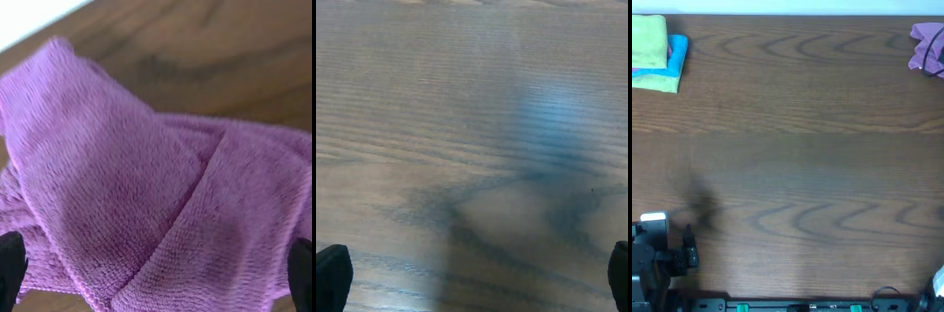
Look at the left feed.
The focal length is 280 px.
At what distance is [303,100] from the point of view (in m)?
0.139

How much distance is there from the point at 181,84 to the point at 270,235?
91 mm

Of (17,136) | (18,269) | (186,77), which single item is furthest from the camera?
(186,77)

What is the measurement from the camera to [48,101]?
0.137 m

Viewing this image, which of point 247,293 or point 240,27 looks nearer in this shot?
point 247,293

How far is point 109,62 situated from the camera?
0.582 ft

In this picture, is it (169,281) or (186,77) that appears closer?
(169,281)

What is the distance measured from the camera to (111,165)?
0.124 m

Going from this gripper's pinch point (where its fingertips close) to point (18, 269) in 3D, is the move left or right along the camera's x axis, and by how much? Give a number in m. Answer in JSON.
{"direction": "left", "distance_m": 0.045}

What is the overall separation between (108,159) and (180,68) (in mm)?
73

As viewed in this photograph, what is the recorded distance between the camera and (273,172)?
123 mm

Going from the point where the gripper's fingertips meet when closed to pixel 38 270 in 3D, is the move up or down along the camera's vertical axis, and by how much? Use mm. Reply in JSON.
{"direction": "down", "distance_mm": 23}

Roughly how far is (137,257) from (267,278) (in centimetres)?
5.3

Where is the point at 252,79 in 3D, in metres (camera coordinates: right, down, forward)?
(0.051, -0.041, 0.148)

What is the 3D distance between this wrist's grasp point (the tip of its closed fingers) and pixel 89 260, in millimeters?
37

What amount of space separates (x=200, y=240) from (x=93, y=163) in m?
0.057

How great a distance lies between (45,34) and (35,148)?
0.354 ft

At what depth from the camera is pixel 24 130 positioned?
138mm

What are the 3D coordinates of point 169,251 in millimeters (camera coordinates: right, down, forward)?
(5, 39, 115)

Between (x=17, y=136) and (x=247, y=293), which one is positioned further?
(x=17, y=136)

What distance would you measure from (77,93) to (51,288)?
3.88 inches

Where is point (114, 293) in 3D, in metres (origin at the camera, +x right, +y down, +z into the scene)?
(-0.017, 0.057, 0.116)

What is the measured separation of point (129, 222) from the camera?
0.393 feet

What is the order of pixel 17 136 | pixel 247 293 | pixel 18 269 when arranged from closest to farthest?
pixel 18 269, pixel 247 293, pixel 17 136

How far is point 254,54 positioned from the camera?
15.1 cm

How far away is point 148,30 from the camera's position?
0.174m

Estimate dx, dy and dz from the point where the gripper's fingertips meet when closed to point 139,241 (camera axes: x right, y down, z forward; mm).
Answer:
(-6, 1, 23)
